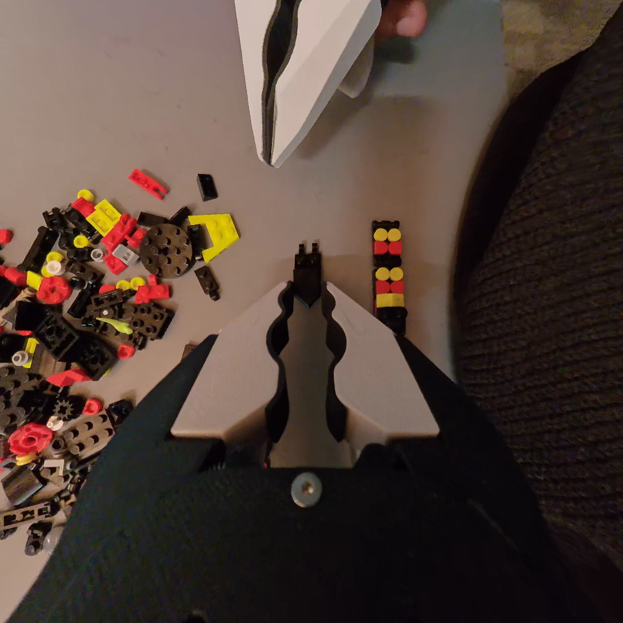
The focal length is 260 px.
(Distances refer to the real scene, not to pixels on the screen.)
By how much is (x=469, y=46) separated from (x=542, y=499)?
0.279m

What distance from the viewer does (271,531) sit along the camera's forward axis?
4.5cm

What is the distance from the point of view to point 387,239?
0.526ft

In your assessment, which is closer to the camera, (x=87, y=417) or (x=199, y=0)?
(x=87, y=417)

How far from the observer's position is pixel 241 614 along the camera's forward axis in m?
0.037

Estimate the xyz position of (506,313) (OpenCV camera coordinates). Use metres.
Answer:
(0.082, 0.001, 0.110)

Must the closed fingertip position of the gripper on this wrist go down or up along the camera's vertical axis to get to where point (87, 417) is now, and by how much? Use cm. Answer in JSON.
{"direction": "down", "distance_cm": 7.3}

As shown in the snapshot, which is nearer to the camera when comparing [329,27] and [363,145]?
[329,27]

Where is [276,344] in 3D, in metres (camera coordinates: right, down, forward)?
(-0.012, 0.011, 0.092)

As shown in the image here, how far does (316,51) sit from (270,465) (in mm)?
188

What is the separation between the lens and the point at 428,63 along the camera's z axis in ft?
0.607

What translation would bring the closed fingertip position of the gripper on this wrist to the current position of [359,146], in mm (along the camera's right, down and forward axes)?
(32, -96, 22)

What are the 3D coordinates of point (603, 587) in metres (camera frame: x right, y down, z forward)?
(0.134, 0.127, 0.120)

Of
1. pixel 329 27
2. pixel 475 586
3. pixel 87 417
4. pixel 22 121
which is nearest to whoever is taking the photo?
pixel 475 586

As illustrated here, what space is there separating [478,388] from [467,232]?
0.330 ft

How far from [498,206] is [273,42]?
142mm

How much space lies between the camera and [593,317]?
0.323 ft

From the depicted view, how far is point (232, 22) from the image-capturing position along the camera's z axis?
182 mm

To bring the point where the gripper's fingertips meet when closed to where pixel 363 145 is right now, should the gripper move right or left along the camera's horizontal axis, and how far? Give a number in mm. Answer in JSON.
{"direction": "right", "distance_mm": 35}

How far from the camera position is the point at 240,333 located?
0.317ft

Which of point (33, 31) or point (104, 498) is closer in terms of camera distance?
point (104, 498)

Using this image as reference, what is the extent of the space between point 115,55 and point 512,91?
0.904ft

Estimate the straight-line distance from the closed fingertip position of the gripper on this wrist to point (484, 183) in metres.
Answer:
0.132

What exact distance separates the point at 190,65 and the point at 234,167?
8.0cm

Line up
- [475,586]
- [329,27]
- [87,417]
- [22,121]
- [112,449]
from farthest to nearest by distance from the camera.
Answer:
[22,121], [87,417], [329,27], [112,449], [475,586]

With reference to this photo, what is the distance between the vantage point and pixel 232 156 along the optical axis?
17.0 cm

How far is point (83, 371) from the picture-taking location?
142 millimetres
